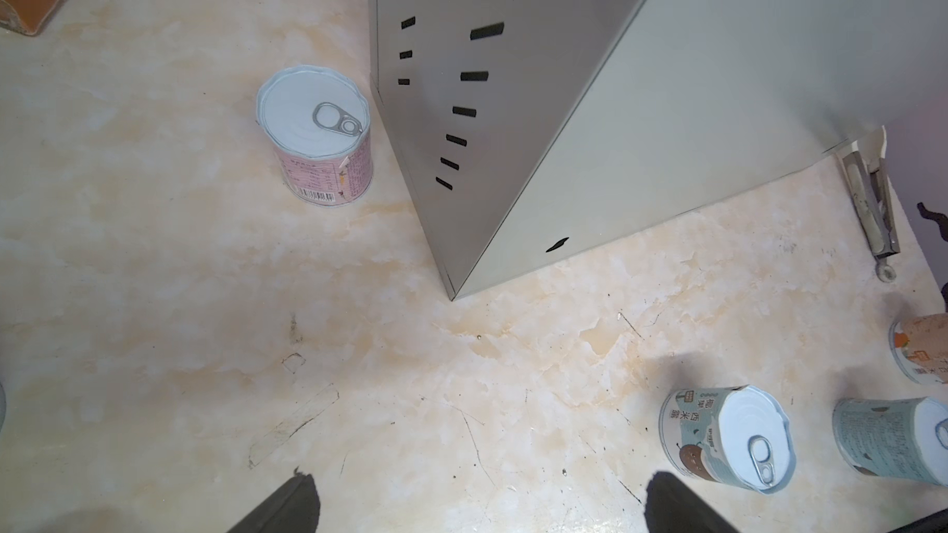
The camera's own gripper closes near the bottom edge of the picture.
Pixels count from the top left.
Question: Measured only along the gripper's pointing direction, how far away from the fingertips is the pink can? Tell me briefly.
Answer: Close to 0.214 m.

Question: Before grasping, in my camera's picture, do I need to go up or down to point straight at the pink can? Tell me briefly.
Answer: It's up.

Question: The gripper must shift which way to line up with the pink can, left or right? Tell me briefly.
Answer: Left!

